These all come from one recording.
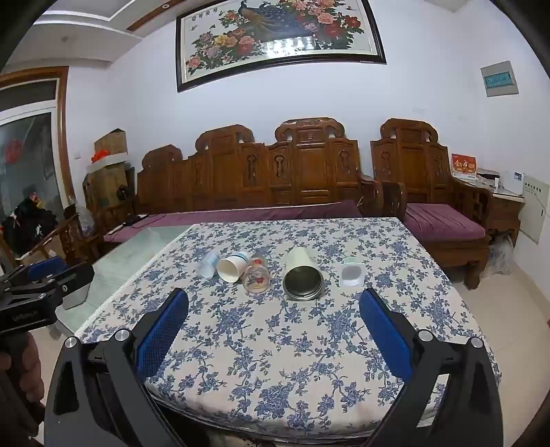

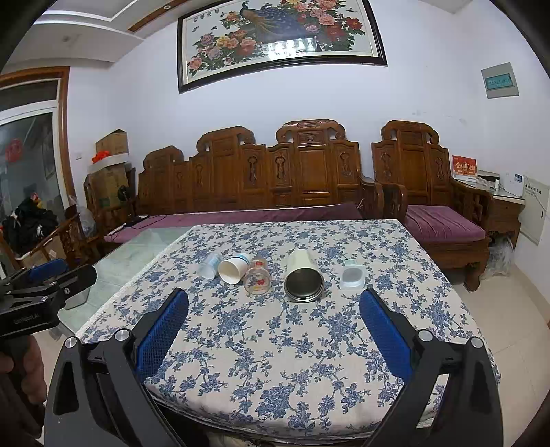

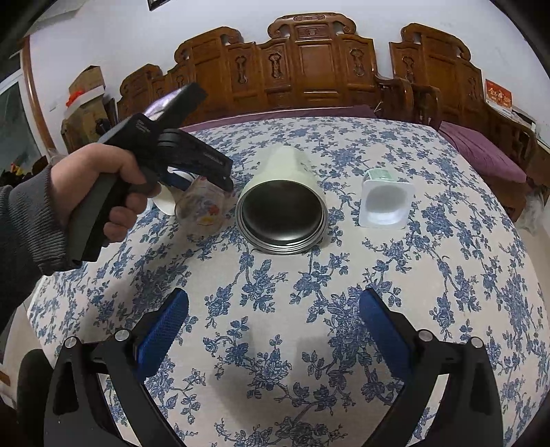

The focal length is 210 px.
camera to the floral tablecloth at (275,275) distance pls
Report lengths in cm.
21.7 cm
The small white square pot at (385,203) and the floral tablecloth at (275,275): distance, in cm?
15.1 cm
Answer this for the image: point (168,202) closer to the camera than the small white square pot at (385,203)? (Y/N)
N
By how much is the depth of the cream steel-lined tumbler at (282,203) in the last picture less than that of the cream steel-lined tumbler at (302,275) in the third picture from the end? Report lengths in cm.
25.4 cm
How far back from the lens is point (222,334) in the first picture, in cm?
38.8 cm
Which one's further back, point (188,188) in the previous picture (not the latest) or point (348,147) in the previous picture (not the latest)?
point (188,188) in the previous picture (not the latest)
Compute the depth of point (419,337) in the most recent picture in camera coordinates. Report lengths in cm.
6.4 cm
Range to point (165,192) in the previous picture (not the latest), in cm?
182.1 cm
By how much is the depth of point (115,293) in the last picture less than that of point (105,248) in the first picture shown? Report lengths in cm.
126.6 cm
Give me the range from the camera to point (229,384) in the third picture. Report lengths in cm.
14.4 cm
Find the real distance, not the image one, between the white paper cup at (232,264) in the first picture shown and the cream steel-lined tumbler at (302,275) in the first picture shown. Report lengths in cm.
18.6 cm
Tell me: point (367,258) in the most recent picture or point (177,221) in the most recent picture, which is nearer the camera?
point (367,258) in the most recent picture
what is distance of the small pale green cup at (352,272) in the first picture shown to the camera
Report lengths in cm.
47.2 cm
